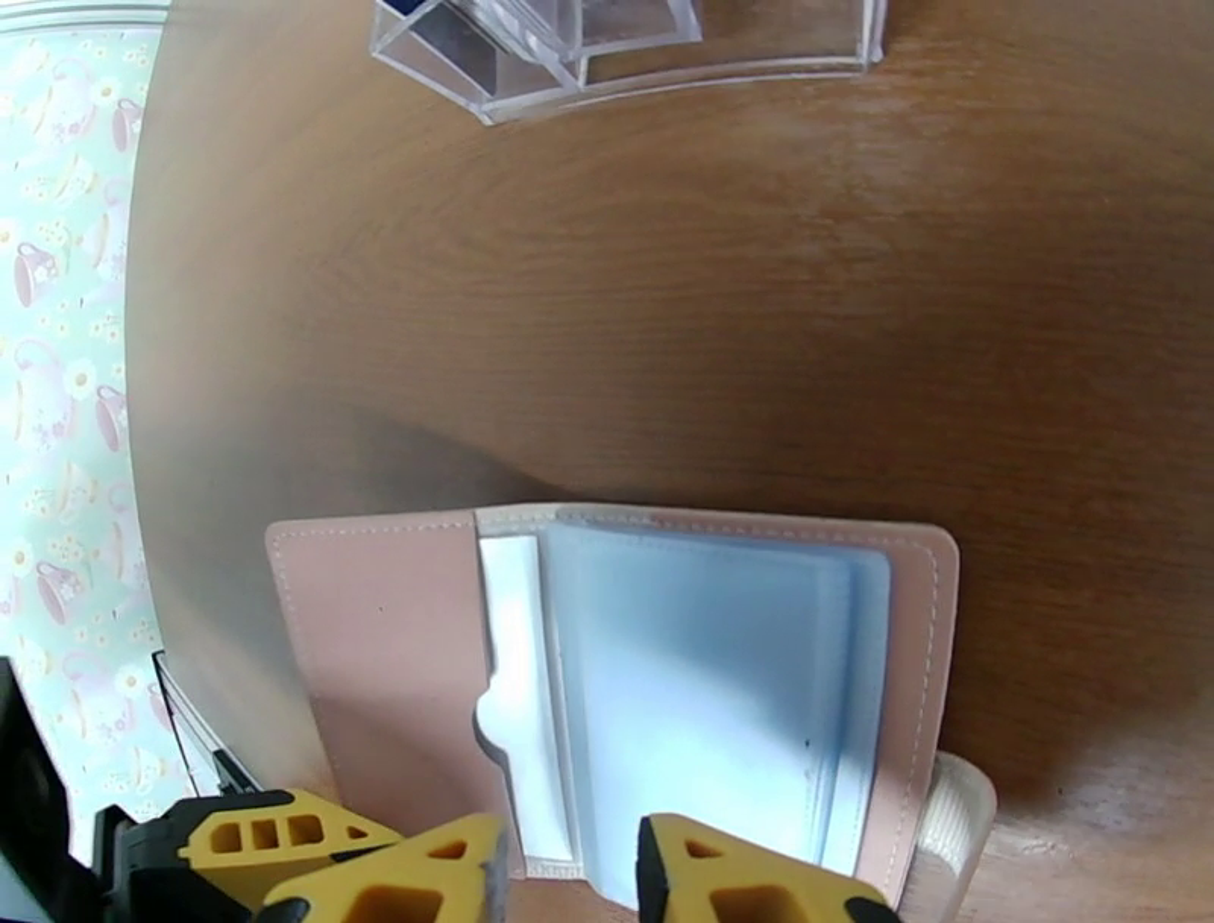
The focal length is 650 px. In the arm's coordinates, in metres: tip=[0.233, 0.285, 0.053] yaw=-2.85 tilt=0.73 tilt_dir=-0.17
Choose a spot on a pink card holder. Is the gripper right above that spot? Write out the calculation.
Pink card holder: pixel (398, 603)
Going straight down, the gripper lands at: (713, 737)
Offset right in the image ≈ -0.062 m
Offset up in the image ≈ 0.021 m
Image right, in the arm's axes = (cos(yaw), sin(yaw)) = (cos(-2.85), sin(-2.85)) = (-0.958, -0.287)
Image up, in the arm's axes = (-sin(yaw), cos(yaw)) = (0.287, -0.958)
Move = offset right × image right + offset up × image up = -0.062 × (-0.958, -0.287) + 0.021 × (0.287, -0.958) = (0.065, -0.002) m
New position = tip + move = (0.233, 0.285) + (0.065, -0.002) = (0.298, 0.283) m
Length of the move = √(0.065² + (-0.002)²) = 0.065 m
Lined up (within 0.02 m)? 0.065 ≥ 0.02, so no
